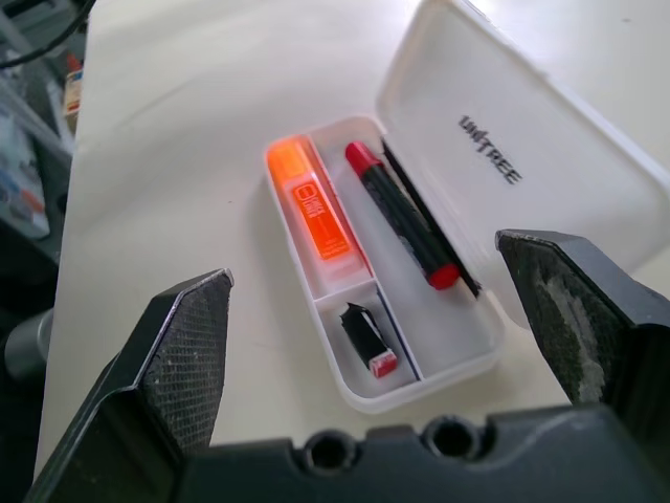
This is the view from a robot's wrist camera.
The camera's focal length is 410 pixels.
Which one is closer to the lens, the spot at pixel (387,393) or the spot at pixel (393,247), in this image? spot at pixel (387,393)
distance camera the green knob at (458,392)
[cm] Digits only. not in view
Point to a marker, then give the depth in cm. (404,216), 23.7 centimetres
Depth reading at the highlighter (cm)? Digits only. 25.4
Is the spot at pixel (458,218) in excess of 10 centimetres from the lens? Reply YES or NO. YES
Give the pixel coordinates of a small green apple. no small green apple visible
